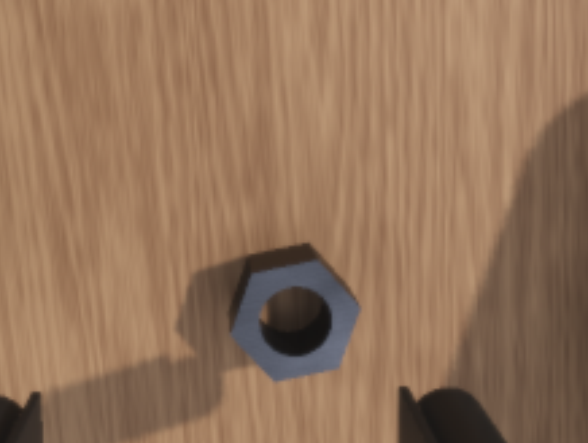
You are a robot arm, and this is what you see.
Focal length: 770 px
- Give the depth of the spot at pixel column 516, row 309 relative to the camera.
A. 84 cm
B. 41 cm
C. 173 cm
D. 20 cm
- D
- Which is nearer to the camera, would you say: the spot at pixel column 314, row 417 or the spot at pixel column 9, row 106?
A. the spot at pixel column 9, row 106
B. the spot at pixel column 314, row 417
- A
- how far is the spot at pixel column 147, row 103 from the spot at pixel column 268, row 411 in real life
A. 8 cm
B. 17 cm
C. 4 cm
- A
- Could you estimate how far the nut at pixel column 306, row 341 is from the camera?
A. 18 cm
B. 10 cm
- A
- How far away from the viewer does the spot at pixel column 173, row 214 sit?
A. 27 cm
B. 18 cm
- B
- Estimate depth: the spot at pixel column 268, row 411.
A. 13 cm
B. 20 cm
- B
- If you stretched a string from the nut at pixel column 306, row 341 straight to the spot at pixel column 516, row 309, how long would it be?
A. 3 cm
B. 9 cm
C. 5 cm
D. 16 cm
- C
